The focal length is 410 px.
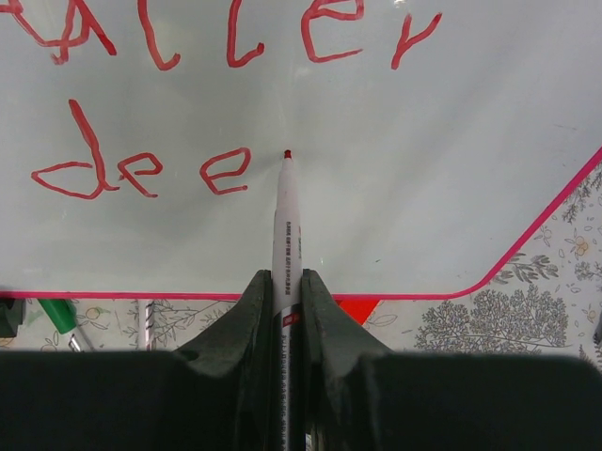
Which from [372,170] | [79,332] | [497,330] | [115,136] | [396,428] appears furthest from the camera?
[497,330]

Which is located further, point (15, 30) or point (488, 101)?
point (488, 101)

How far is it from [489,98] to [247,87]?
10.1 centimetres

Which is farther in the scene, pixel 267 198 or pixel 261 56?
pixel 267 198

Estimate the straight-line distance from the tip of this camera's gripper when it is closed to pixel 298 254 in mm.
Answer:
16

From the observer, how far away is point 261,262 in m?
0.241

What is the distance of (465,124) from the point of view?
7.12 inches

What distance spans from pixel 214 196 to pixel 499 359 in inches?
6.86

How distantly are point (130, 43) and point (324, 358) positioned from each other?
0.124 metres

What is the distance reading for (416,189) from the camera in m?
0.208

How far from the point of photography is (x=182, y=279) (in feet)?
0.798

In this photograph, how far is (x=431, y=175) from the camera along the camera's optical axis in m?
0.202

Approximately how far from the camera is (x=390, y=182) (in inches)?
7.99

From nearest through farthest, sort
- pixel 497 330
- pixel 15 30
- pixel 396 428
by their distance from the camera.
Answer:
pixel 396 428 < pixel 15 30 < pixel 497 330

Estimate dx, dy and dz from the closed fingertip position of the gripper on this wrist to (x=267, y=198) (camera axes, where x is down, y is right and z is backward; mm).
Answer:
(-33, -11, -53)

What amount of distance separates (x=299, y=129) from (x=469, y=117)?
0.074 meters

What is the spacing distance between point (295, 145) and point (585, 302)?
13.83 inches

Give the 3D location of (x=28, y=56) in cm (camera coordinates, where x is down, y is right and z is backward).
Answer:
(-5.7, -9.2, -13.4)

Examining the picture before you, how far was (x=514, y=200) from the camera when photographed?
0.735 ft

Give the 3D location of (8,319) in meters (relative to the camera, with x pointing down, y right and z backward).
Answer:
(0.056, -0.172, -0.231)

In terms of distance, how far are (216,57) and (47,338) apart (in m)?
0.226

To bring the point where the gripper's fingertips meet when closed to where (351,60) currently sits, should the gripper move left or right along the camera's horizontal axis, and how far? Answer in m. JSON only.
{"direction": "right", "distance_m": 0.024}

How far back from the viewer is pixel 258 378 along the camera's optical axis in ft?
0.256

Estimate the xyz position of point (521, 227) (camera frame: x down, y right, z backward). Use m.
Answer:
(0.001, 0.131, -0.244)

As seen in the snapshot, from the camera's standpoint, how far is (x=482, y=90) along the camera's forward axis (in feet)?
0.553

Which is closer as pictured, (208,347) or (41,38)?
(208,347)

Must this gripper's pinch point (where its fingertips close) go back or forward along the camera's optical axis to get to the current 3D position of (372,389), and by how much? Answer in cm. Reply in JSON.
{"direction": "back", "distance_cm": 11.2}
